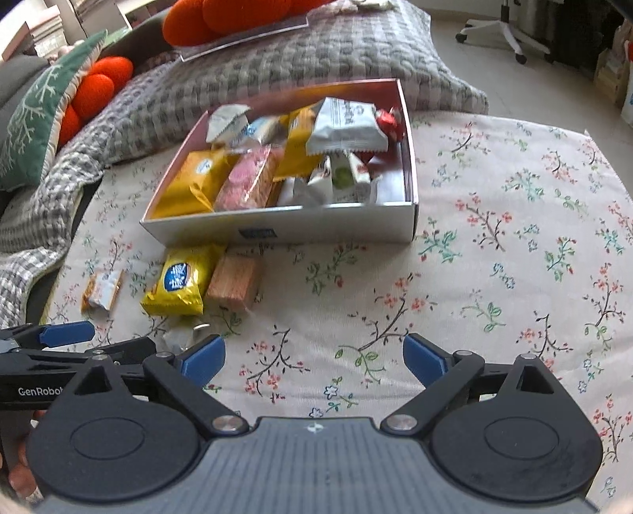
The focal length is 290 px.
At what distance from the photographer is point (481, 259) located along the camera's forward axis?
8.00 inches

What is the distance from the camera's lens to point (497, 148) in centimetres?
25.5

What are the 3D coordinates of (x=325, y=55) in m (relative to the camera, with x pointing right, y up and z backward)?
(0.015, 0.269, -0.300)

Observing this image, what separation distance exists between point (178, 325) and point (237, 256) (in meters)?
0.078

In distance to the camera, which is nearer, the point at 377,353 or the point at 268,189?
the point at 377,353

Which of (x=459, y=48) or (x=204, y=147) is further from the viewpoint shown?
(x=459, y=48)

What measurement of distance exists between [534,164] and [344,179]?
22.2 cm

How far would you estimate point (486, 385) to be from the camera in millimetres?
76

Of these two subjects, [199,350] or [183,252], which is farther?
[183,252]

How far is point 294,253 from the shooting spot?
0.803 feet

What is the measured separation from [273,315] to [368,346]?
3.00 inches

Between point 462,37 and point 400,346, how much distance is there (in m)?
1.714

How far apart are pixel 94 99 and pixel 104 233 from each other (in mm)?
409

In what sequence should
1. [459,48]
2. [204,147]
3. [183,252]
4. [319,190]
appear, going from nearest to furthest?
1. [319,190]
2. [183,252]
3. [204,147]
4. [459,48]

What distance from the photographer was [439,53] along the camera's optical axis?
40.54 inches

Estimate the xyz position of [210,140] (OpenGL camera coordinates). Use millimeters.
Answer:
(-106, 132, -269)

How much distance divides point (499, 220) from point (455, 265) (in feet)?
0.216

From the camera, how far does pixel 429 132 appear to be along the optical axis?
0.283m

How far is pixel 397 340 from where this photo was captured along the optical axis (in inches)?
7.49

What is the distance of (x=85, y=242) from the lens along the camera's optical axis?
0.333 meters

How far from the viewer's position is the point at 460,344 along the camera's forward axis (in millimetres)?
178

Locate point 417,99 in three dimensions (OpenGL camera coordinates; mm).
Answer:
(123, 202, -292)

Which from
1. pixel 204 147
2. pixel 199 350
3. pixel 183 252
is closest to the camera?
pixel 199 350
